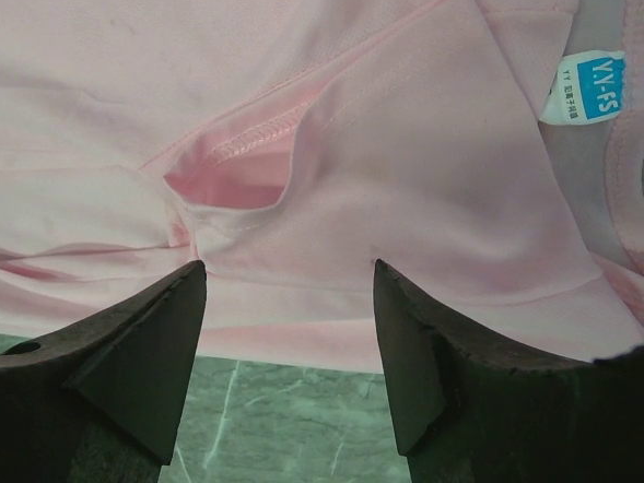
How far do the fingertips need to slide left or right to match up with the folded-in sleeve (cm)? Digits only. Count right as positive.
+4.9
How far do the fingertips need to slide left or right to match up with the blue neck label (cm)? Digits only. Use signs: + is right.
+11.2
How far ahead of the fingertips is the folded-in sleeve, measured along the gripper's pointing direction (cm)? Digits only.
5.4
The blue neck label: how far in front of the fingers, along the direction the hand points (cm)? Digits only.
5.8
